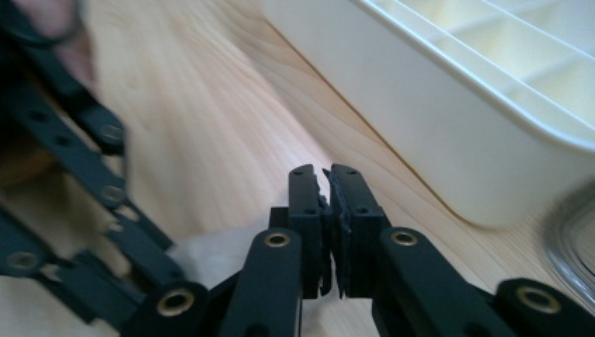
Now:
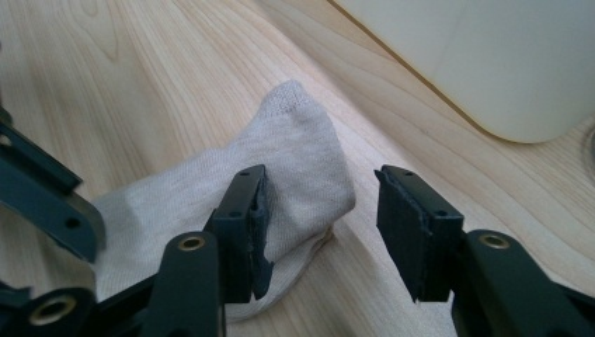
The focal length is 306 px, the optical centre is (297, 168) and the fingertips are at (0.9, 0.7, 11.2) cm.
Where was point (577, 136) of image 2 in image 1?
[532, 223]
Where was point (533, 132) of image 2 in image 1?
[493, 220]
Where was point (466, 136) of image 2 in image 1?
[440, 217]
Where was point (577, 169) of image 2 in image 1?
[530, 252]
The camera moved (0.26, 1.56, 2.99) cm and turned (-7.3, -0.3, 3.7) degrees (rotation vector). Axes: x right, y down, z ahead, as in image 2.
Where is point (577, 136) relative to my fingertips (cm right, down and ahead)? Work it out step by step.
Same point in image 1: (532, 223)
Lens distortion: small
Without the rotation = (532, 223) rotated by (7.3, 0.3, -3.7) degrees = (534, 168)
Disparity in x = 534 - 577 = -43 px
Pixels from centre = 534 - 297 = 237 px
Depth = (focal length * move right - pixels from centre * move ahead) / disparity = (306 * 0.26 - 237 * 2.99) / (-43) = (79.56 - 708.63) / (-43) = -629.07 / (-43) = 14.6 cm
Right of the camera = (x - centre x) * depth / focal length = (577 - 297) * 14.6 / 306 = 13.4 cm
Down from the camera = (y - centre y) * depth / focal length = (136 - 168) * 14.6 / 306 = -1.5 cm
Offset = (right, down, depth) - fingertips = (13.4, -1.5, 14.6) - (0.9, 0.7, 11.2) = (12.5, -2.2, 3.4) cm
Between the fingers? no
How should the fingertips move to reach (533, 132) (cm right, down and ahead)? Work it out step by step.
Same point in image 1: (493, 220)
Lens distortion: small
Without the rotation = (493, 220) rotated by (7.3, 0.3, -3.7) degrees = (495, 168)
Disparity in x = 495 - 533 = -38 px
Pixels from centre = 495 - 297 = 198 px
Depth = (focal length * move right - pixels from centre * move ahead) / disparity = (306 * 0.26 - 198 * 2.99) / (-38) = (79.56 - 592.02) / (-38) = -512.46 / (-38) = 13.5 cm
Right of the camera ~ 10.6 cm
Down from the camera ~ -1.6 cm
Offset = (right, down, depth) - fingertips = (10.6, -1.6, 13.5) - (0.9, 0.7, 11.2) = (9.7, -2.3, 2.3) cm
Between the fingers? no
